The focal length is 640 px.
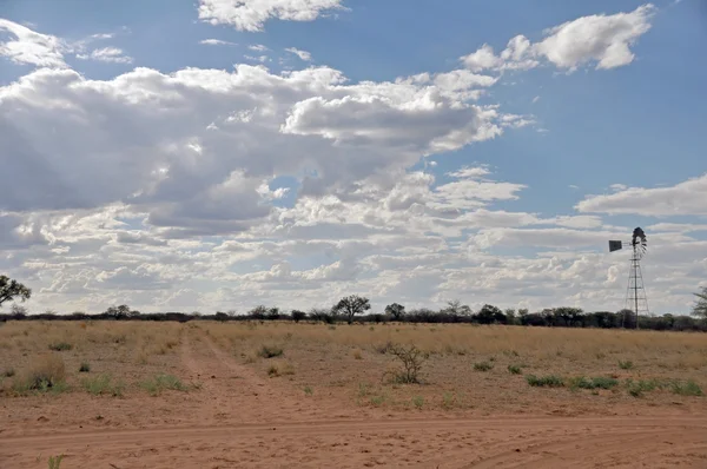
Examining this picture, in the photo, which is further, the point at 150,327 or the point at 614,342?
the point at 150,327

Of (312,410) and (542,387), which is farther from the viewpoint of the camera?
(542,387)

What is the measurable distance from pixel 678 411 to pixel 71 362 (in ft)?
69.1

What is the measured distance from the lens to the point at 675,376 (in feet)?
73.7

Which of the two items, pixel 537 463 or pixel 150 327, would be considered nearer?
pixel 537 463

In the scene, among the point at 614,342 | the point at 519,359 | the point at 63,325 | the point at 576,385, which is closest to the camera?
the point at 576,385

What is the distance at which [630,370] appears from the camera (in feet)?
80.4

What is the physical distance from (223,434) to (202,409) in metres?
3.09

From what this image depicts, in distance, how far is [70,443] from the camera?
11.3 m

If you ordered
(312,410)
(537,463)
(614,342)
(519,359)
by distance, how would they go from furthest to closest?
(614,342) > (519,359) > (312,410) > (537,463)

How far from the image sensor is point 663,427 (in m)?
13.2

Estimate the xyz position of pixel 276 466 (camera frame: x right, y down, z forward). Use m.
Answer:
(-1.18, 3.54, 9.83)

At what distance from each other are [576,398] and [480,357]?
13.3m

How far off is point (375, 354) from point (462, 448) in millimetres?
21299

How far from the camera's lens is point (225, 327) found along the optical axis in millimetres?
66625

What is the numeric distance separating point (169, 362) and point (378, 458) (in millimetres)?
18862

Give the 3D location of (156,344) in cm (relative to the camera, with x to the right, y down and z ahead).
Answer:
(-1065, 594, 3462)

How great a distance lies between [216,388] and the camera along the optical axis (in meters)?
19.1

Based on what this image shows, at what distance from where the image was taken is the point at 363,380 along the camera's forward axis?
68.3ft

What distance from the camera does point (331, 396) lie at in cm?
1739

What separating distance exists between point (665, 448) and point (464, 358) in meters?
18.5

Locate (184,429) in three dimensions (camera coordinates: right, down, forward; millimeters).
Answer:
(-3334, 3845, 12656)

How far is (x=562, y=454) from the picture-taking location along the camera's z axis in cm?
1054
